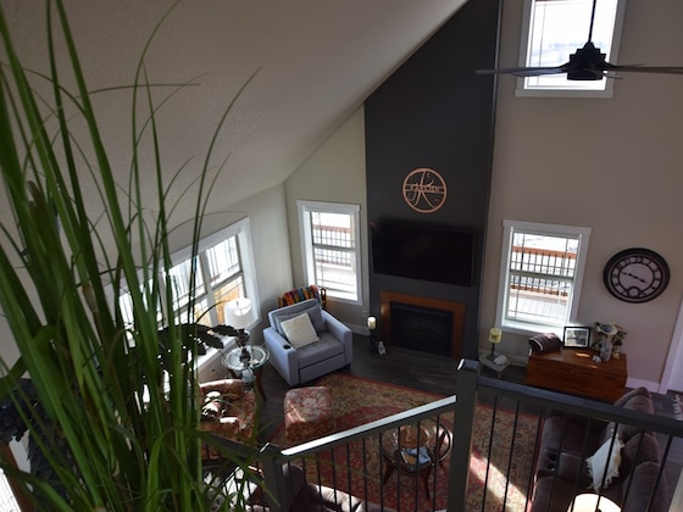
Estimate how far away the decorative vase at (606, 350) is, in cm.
568.8
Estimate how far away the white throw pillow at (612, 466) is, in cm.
379.0
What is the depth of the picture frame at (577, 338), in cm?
588.9
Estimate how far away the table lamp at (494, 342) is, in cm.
615.6
